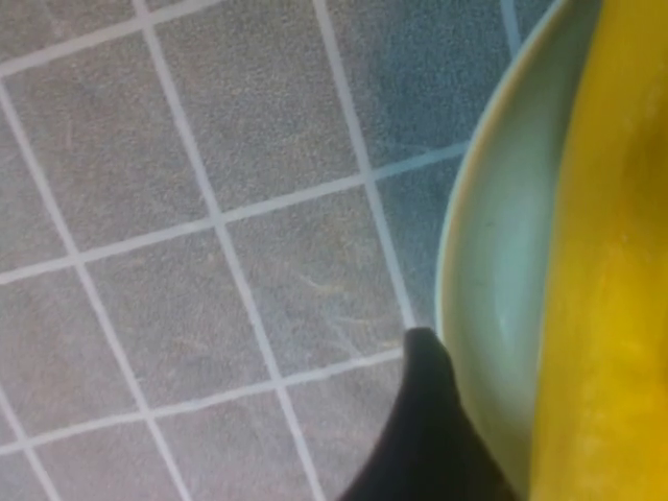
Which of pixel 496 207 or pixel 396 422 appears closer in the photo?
pixel 396 422

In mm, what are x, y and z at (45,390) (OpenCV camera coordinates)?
(-82, 36, 182)

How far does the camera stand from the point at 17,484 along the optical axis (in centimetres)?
19.5

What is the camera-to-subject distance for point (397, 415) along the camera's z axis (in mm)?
84

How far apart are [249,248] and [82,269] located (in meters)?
0.045

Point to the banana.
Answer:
(604, 270)

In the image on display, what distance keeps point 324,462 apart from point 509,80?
4.58 inches

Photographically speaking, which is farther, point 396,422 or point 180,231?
point 180,231

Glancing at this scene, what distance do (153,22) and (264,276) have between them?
0.216ft

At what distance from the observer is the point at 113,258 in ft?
0.545

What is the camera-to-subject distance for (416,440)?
0.253ft

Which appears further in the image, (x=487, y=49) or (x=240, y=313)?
(x=240, y=313)

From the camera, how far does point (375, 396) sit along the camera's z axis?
0.580 ft

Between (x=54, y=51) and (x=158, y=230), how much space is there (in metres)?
0.047

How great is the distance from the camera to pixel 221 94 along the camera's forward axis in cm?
15.0

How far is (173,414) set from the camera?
18.3 cm

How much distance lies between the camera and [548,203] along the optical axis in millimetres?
146

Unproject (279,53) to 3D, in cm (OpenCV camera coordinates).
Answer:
(-1.2, -4.8, 14.6)
